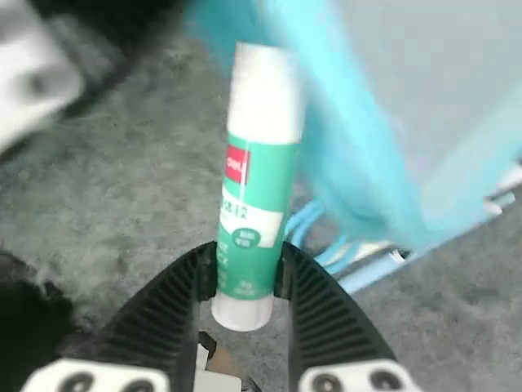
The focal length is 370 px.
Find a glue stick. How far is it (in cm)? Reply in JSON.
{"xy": [254, 220], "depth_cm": 11.5}
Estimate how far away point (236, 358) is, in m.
0.26
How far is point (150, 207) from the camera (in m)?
0.22
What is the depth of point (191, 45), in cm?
19.2
